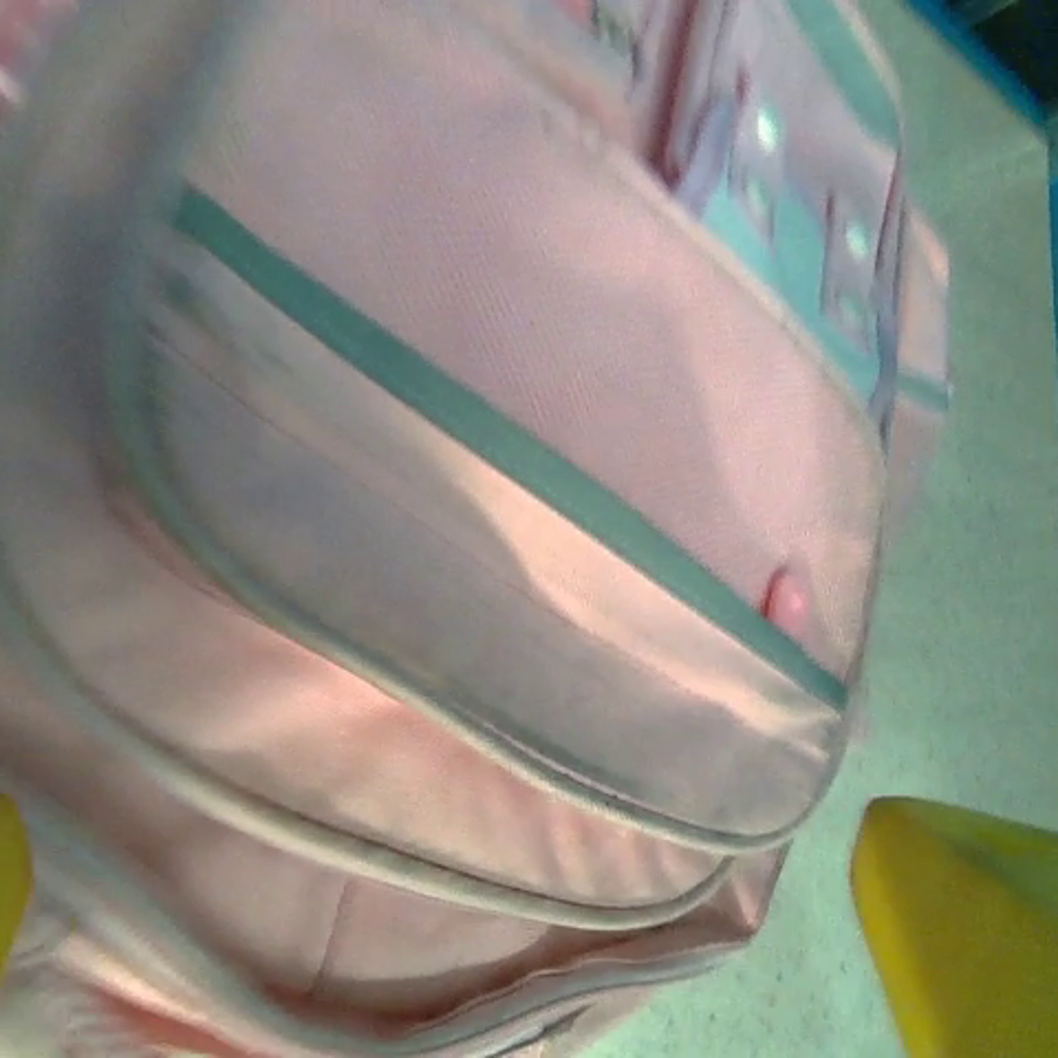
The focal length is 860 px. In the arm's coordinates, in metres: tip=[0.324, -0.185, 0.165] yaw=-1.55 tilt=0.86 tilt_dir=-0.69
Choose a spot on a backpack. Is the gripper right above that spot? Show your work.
Backpack: at (347, 450)
Where the gripper would land: (162, 757)
Error right in the picture ≈ 0.025 m
Error up in the picture ≈ 0.058 m
Picture right, in the arm's axes = (cos(yaw), sin(yaw)) = (cos(-1.55), sin(-1.55)) = (0.021, -1.000)
Picture up, in the arm's axes = (-sin(yaw), cos(yaw)) = (1.000, 0.021)
Move = error right * picture right + error up * picture up = 0.025 * (0.021, -1.000) + 0.058 * (1.000, 0.021) = (0.059, -0.024) m
Goal = tip + move = (0.324, -0.185) + (0.059, -0.024) = (0.383, -0.209) m
Distance to move = sqrt(0.059^2 + (-0.024)^2) = 0.064 m
Lined up (within 0.02 m)? 0.064 >= 0.02, so no
